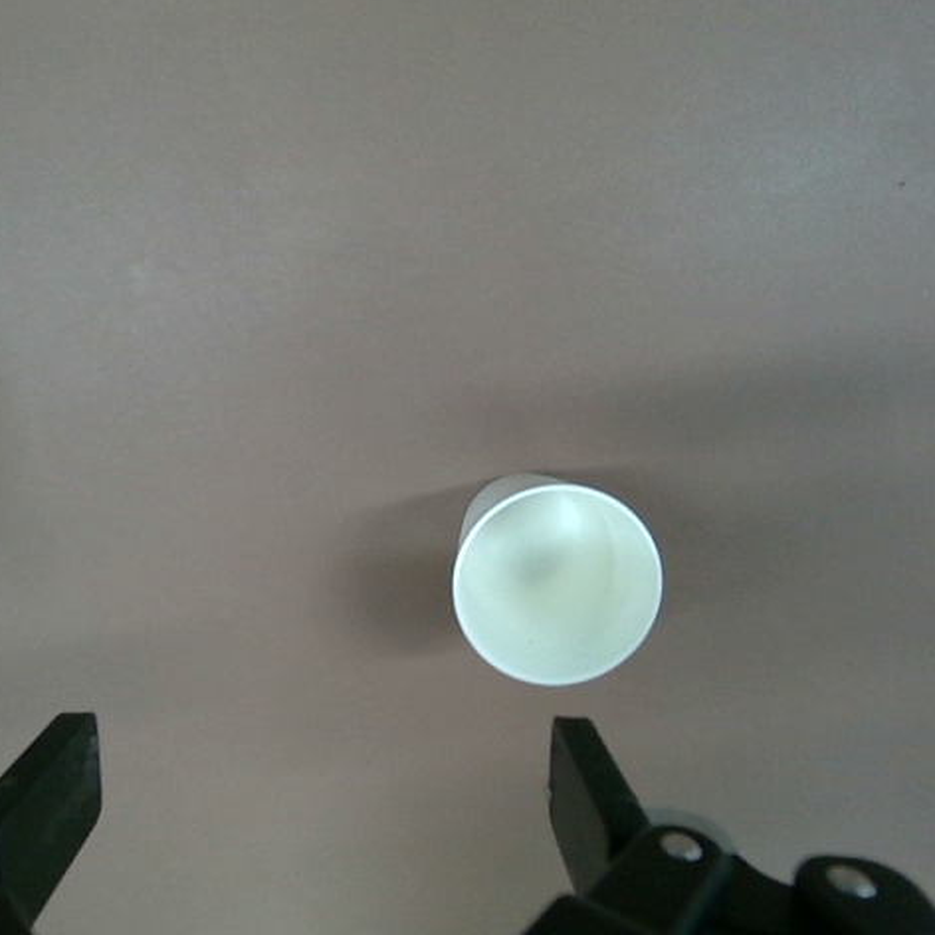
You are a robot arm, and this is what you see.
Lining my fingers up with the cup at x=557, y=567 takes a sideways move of 0.098 m to the right.
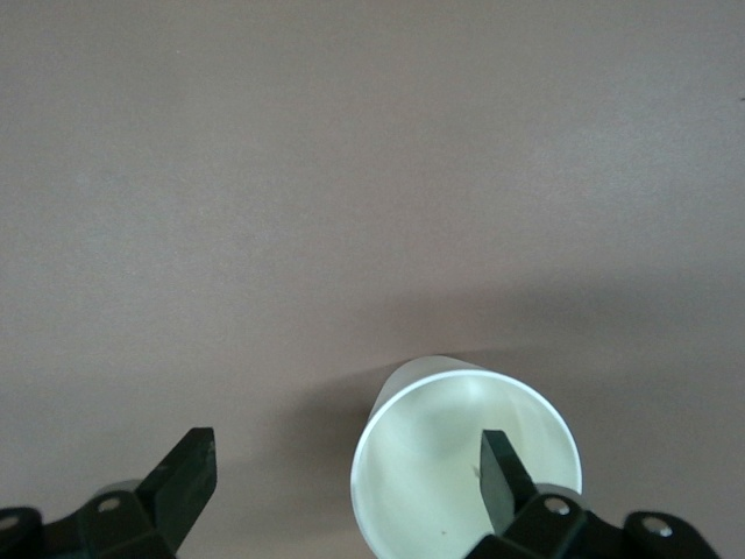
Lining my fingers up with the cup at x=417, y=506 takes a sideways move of 0.028 m to the right.
